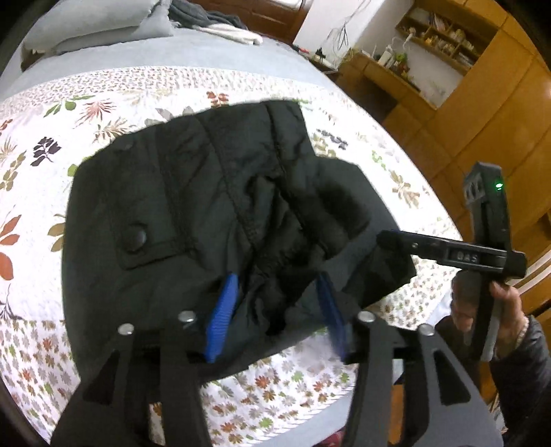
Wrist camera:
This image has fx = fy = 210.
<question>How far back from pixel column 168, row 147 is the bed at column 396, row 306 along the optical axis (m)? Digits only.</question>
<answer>0.061</answer>
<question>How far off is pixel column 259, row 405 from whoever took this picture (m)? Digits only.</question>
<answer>0.144</answer>
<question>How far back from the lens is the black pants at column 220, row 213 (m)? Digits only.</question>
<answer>0.198</answer>
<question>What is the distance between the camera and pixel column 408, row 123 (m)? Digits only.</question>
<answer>1.349</answer>
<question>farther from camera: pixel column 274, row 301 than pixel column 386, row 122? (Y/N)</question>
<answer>N</answer>
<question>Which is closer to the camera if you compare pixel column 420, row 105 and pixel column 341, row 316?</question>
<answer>pixel column 341, row 316</answer>
